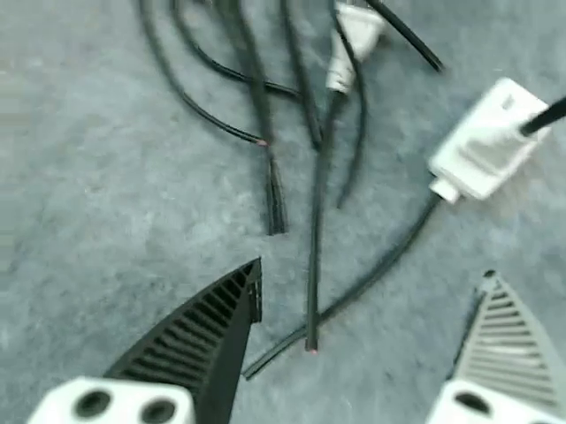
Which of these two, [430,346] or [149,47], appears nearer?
[430,346]

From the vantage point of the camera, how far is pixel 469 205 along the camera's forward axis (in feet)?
0.618

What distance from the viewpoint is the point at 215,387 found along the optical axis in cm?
8.8

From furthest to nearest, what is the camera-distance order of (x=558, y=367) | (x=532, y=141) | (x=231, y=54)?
(x=231, y=54)
(x=532, y=141)
(x=558, y=367)

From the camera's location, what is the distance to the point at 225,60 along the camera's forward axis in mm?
213

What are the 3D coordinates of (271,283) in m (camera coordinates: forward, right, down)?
(0.202, -0.006, 0.036)

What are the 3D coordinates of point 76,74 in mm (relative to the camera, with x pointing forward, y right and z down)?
(226, -116, -77)

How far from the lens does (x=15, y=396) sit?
0.726 ft

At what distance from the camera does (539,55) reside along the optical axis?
7.38 inches

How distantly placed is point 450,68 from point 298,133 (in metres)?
0.079

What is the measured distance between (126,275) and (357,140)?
14.0cm

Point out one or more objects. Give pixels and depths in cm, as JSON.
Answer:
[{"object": "grey desk", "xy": [88, 194], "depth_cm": 21.9}, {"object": "white outlet socket", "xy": [492, 141], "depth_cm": 17.2}, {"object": "white two-prong plug", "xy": [360, 34], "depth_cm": 19.1}]

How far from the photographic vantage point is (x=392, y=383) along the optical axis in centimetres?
19.0

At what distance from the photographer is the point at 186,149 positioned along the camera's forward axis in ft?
0.696

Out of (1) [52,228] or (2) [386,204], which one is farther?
(1) [52,228]

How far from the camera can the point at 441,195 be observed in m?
0.183

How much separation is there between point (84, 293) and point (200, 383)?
0.528ft
